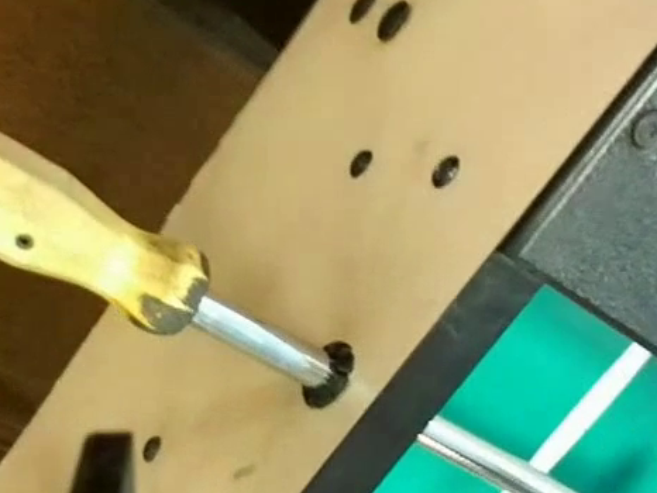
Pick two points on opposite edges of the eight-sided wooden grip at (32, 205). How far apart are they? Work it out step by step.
True size ≈ 3.6 cm
Endpoints: (4, 260), (54, 164)
Apparent size = √((54 - 4)² + (260 - 164)²) = 108 px
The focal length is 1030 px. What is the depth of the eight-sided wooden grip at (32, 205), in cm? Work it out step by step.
Depth = focal length × true size / apparent size = 1030 × 3.6 / 108 = 34.3 cm
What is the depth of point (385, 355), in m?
0.38
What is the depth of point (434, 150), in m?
0.42
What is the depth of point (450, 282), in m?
0.37
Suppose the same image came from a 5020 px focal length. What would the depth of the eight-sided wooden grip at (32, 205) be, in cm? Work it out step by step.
Depth = focal length × true size / apparent size = 5020 × 3.6 / 108 = 167.3 cm
